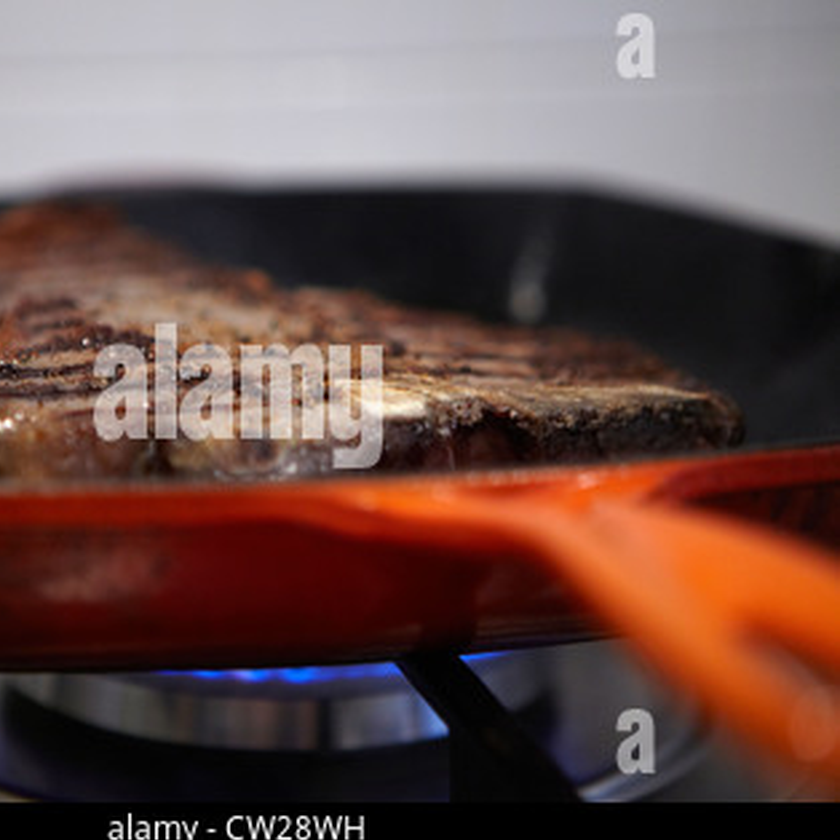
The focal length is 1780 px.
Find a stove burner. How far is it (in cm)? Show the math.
Pixel: (274, 702)
Endpoints: (28, 696), (536, 696)
Size in the image = 536 - 28 = 508 px
Physical size ~ 10.6 cm
Depth = focal length * physical size / size in the image = 1780 * 10.6 / 508 = 37.1 cm
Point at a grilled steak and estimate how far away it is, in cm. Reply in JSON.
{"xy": [108, 349], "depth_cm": 38.3}
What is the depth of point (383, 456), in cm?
34.0
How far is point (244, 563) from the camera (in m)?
0.307
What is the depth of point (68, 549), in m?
0.304
